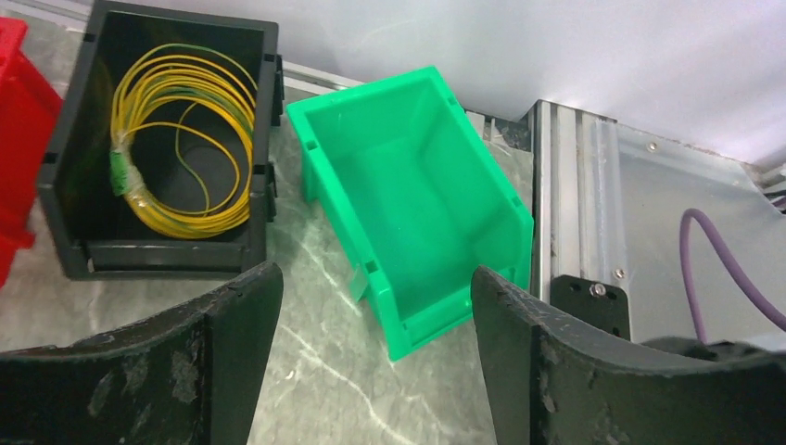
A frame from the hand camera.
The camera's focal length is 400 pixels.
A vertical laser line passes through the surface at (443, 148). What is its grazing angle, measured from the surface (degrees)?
2

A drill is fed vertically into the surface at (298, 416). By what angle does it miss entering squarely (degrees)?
0

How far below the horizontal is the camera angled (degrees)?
65

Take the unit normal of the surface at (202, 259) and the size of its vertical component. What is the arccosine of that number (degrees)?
51

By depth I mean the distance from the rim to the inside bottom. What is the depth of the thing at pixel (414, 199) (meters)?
0.077

